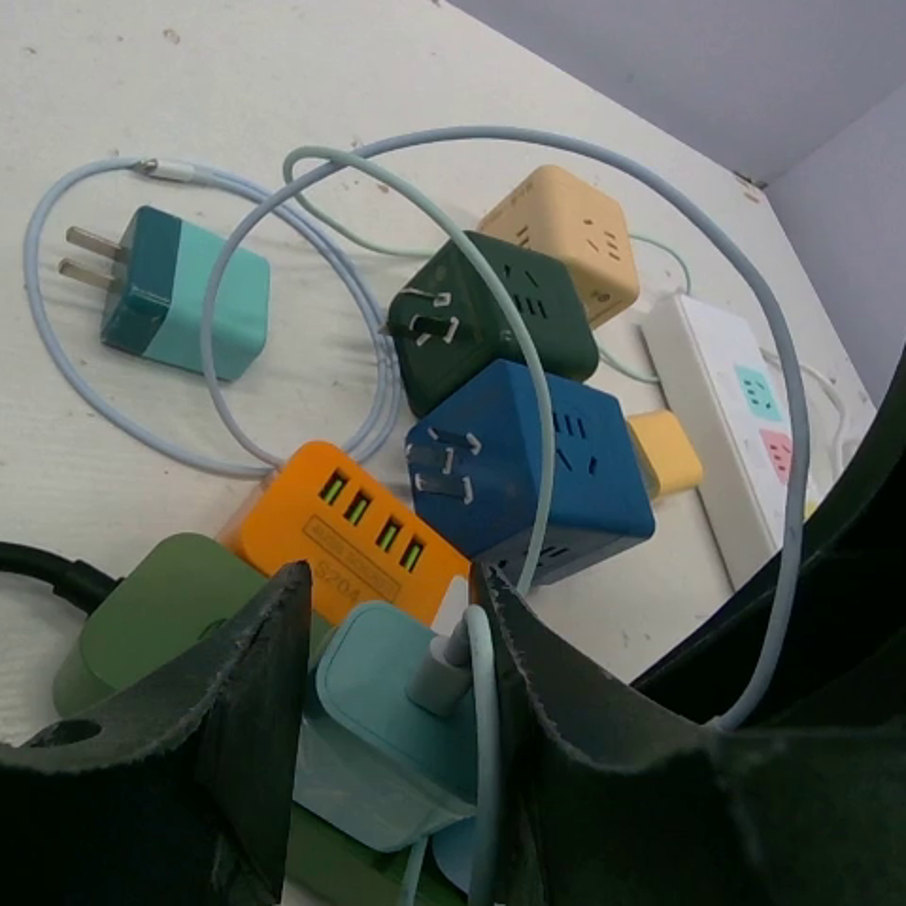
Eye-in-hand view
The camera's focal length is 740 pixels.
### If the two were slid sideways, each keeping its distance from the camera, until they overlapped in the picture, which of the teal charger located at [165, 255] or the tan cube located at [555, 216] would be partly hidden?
The tan cube.

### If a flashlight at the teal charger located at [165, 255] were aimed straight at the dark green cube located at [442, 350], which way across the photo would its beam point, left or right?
Right.

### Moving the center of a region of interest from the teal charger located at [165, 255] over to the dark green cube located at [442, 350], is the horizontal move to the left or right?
Right.

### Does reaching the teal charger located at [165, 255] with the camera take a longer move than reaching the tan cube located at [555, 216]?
No.

